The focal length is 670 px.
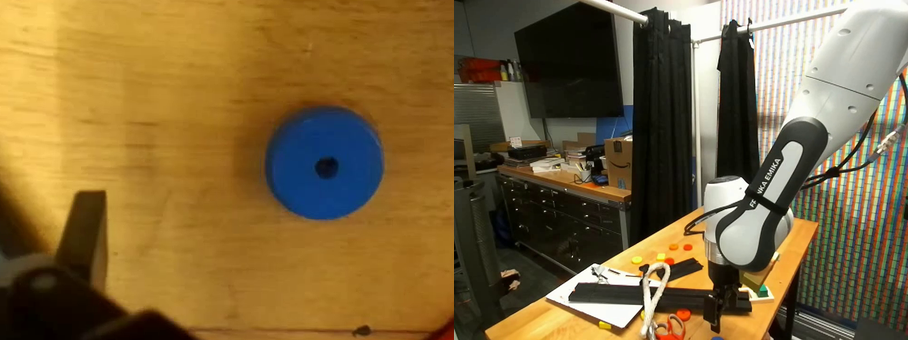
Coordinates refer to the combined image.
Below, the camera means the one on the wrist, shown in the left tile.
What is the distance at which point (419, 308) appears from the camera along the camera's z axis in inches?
10.14

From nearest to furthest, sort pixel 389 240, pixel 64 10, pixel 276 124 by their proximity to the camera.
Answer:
1. pixel 64 10
2. pixel 276 124
3. pixel 389 240

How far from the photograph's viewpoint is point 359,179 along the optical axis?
0.223 meters

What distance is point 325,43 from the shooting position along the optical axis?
0.711 feet

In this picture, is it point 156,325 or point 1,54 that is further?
point 1,54

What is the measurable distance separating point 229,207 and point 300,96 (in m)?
0.046

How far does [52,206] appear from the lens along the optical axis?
228mm

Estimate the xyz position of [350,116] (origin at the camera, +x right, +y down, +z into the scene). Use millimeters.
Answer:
(39, -18, 218)

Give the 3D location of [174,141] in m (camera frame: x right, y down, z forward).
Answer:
(-0.018, -0.010, 0.224)

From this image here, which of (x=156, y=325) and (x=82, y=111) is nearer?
(x=156, y=325)

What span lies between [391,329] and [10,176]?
0.494 feet

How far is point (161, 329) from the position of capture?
9.6 cm

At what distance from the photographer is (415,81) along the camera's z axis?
224mm

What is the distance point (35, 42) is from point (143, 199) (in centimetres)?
6.5

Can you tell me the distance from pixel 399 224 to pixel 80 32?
129 mm

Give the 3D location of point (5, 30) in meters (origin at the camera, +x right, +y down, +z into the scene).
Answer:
(-0.071, -0.044, 0.205)

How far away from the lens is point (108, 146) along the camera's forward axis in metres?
0.223

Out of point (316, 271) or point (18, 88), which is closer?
point (18, 88)

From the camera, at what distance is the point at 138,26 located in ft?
0.685

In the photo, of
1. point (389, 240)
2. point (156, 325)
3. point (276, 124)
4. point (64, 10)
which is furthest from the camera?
point (389, 240)

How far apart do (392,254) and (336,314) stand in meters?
0.031

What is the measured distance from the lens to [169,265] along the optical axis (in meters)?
0.241

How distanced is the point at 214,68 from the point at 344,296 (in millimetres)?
99
